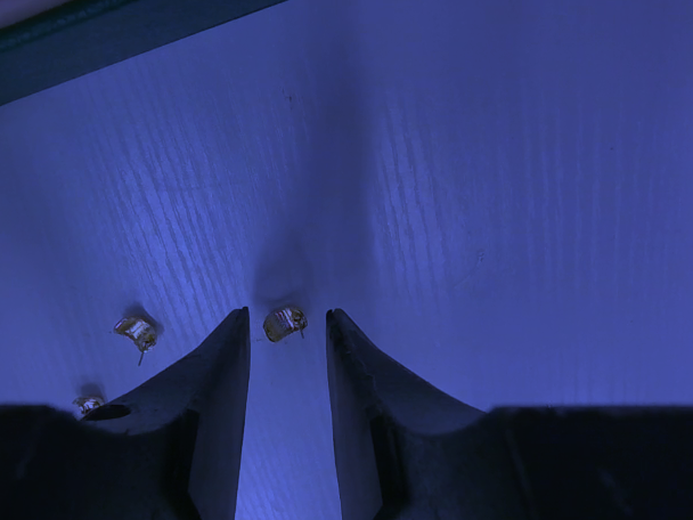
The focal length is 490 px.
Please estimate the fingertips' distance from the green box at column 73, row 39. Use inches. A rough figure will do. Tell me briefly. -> It measures 4 inches.
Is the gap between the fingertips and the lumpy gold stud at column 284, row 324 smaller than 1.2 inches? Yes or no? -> Yes.
